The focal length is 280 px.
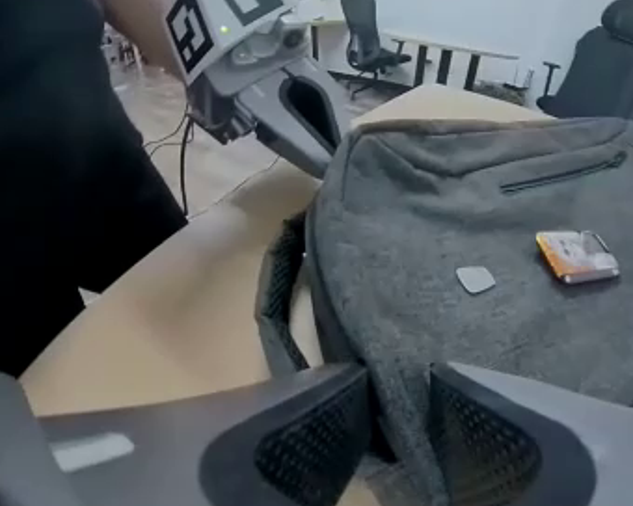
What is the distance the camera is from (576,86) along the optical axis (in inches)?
22.42

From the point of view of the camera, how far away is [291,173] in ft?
0.948

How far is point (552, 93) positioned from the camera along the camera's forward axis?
146.3 centimetres

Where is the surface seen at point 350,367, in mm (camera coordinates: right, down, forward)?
(11, 43, 104)

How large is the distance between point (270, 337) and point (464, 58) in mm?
2436

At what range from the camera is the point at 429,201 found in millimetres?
180

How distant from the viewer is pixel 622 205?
134 mm

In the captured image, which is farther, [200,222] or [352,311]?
[200,222]

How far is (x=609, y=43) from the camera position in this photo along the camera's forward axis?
1.351 ft

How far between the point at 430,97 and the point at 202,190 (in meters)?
1.564

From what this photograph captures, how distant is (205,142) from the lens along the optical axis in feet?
7.015

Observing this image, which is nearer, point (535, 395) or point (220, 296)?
point (535, 395)

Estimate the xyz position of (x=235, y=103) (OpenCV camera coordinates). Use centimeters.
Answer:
(-6.8, -11.3, 20.6)

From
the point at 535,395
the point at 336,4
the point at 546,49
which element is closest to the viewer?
the point at 535,395

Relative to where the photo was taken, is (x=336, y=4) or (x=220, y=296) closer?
(x=220, y=296)

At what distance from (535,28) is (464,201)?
2.538m

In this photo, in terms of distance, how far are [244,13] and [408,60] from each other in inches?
101.61

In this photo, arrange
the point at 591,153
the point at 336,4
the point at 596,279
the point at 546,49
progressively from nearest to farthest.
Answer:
the point at 596,279
the point at 591,153
the point at 546,49
the point at 336,4

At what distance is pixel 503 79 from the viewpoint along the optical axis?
67.16 inches

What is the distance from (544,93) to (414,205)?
7.800ft

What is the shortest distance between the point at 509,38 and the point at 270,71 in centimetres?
254.7

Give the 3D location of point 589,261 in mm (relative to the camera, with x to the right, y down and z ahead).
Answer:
(163, 10, 119)

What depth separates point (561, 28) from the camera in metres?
1.178
